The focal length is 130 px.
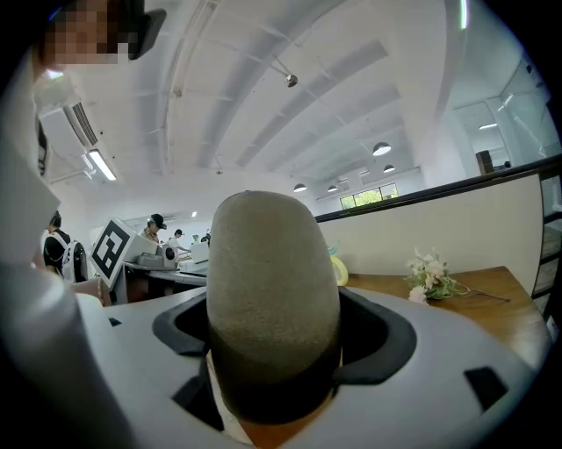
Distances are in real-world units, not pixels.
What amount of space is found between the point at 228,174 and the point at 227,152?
35.94 inches

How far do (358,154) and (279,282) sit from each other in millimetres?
6176

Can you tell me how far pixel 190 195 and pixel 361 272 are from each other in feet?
14.832

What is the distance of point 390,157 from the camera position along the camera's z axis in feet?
13.484

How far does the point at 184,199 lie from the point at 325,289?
4574 mm

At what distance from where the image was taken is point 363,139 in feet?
12.218

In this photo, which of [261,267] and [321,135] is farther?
[321,135]

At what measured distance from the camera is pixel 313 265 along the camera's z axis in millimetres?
87

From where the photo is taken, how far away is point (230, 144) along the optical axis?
10.823 ft

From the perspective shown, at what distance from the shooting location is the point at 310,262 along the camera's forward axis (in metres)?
0.087

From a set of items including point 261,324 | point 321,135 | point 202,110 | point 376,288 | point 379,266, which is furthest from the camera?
point 321,135

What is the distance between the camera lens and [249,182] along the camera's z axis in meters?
4.719

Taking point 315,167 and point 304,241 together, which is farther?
point 315,167

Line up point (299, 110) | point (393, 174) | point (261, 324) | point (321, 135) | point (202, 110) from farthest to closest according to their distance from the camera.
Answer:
point (393, 174), point (321, 135), point (299, 110), point (202, 110), point (261, 324)

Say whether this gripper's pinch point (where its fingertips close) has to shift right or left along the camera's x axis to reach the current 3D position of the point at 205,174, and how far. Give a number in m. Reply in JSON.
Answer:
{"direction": "left", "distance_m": 2.441}

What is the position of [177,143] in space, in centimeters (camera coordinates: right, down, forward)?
(-246.2, -189.6, 242.8)

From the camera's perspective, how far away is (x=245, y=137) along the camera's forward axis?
3.232 m

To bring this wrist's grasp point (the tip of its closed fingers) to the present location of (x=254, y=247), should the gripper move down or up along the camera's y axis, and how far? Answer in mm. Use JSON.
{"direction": "up", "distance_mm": 37}

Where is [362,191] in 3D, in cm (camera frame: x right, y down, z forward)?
(370.2, -139.0, 538.2)

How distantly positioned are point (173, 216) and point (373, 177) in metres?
7.621

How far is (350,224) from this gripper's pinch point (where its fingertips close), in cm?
53.9

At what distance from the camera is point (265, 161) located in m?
4.572

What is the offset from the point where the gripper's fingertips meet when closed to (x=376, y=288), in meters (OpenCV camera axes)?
(0.334, 0.176, 0.261)

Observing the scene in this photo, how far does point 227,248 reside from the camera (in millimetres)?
81

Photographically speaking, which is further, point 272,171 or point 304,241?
point 272,171

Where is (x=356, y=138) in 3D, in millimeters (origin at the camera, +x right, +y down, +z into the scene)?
(2571, -2837, 3661)

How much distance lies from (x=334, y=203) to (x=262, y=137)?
4.547 m
